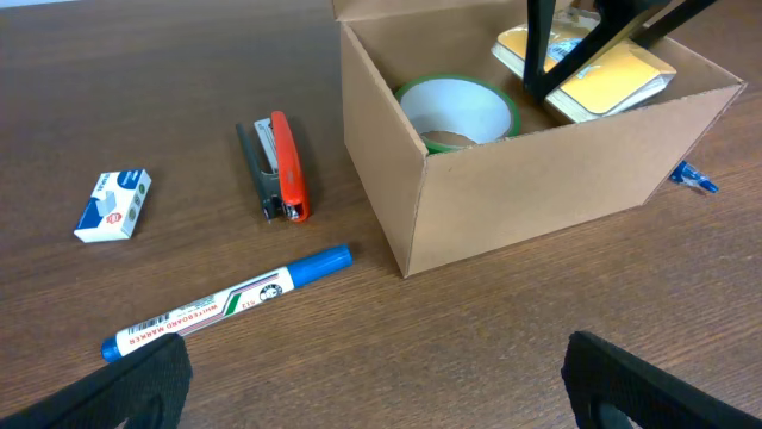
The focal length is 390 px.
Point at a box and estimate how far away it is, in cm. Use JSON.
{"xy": [464, 201], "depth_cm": 19.7}
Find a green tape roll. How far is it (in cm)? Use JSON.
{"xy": [450, 103], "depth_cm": 28.1}
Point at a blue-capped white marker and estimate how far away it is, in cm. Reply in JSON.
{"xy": [233, 299], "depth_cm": 21.4}
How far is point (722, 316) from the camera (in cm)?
23.2
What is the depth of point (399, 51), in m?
0.268
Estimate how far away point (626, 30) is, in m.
0.168
